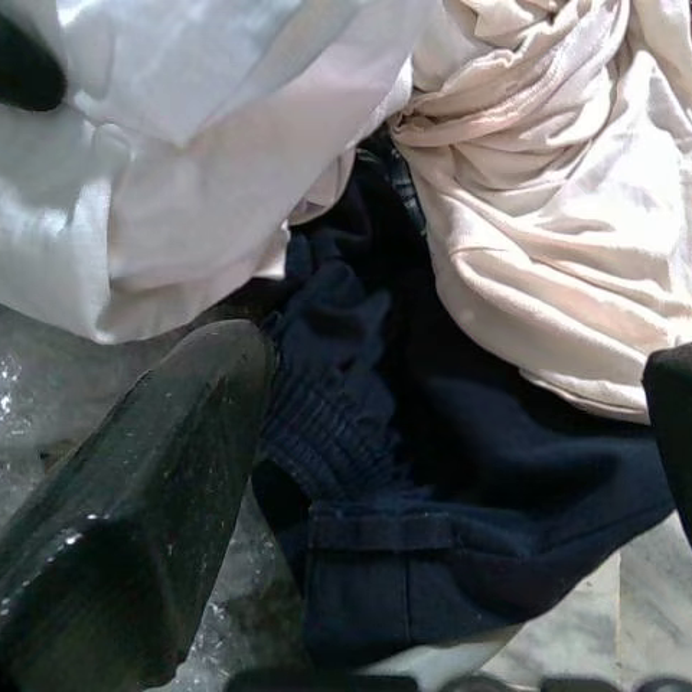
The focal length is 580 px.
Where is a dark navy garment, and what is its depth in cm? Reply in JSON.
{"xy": [443, 477], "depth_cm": 21.4}
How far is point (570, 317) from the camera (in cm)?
20.5
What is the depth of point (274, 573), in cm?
22.7
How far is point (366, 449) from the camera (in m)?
0.23
